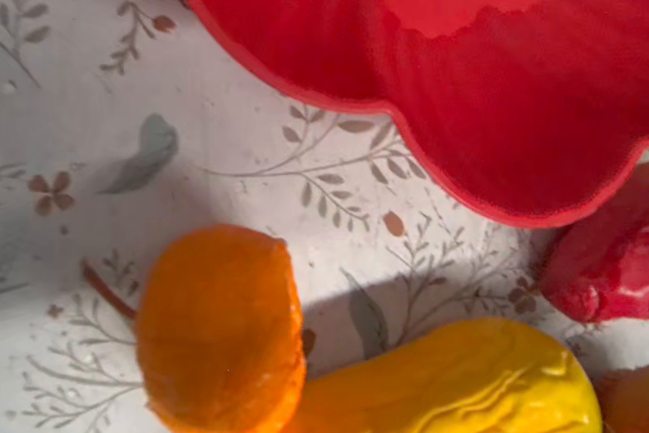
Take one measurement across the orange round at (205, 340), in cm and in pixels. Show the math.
Real size ≈ 4.0 cm
Edge pixels: (136, 346), (301, 334)
Size in pixels = √((301 - 136)² + (346 - 334)²) = 165 px
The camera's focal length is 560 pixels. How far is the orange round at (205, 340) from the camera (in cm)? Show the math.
Depth = focal length · real size / size in pixels = 560 · 4.0 / 165 = 13.6 cm
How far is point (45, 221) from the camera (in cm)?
16.0
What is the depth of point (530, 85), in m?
0.192
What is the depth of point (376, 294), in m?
0.193
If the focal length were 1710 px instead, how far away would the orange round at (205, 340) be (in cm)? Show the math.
Depth = focal length · real size / size in pixels = 1710 · 4.0 / 165 = 41.5 cm
